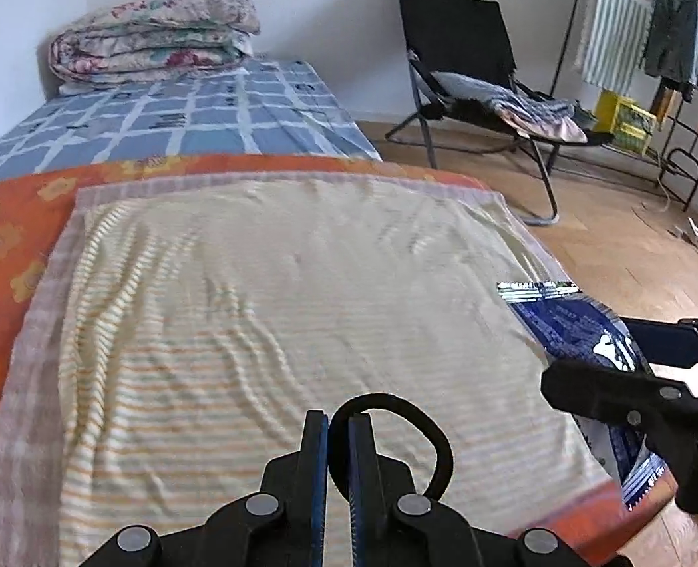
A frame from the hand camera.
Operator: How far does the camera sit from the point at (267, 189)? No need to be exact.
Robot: The camera is separated from the point at (267, 189) by 0.5 meters.
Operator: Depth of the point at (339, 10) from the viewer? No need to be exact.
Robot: The z-distance from the camera to the point at (339, 10) is 1.6 meters.
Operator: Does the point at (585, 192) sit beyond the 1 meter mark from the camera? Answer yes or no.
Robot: yes
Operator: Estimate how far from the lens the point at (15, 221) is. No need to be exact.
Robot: The scene depth at the point at (15, 221) is 0.4 meters.
